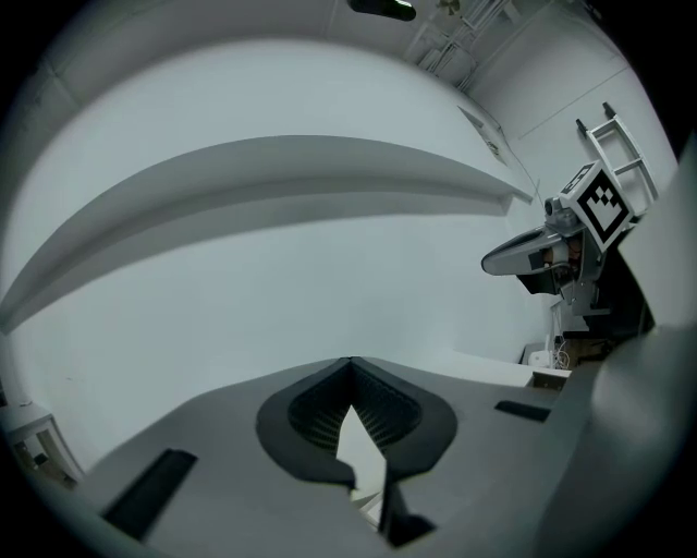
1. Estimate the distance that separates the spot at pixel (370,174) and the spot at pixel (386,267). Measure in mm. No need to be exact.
About 355 millimetres.
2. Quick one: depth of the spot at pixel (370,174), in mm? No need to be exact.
Approximately 549 millimetres.
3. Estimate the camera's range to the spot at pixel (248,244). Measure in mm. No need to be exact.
Approximately 394 millimetres.
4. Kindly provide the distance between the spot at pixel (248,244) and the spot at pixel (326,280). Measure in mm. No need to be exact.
Somewhere around 231 millimetres.
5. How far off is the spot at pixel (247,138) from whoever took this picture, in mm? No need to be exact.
The depth is 276 millimetres.
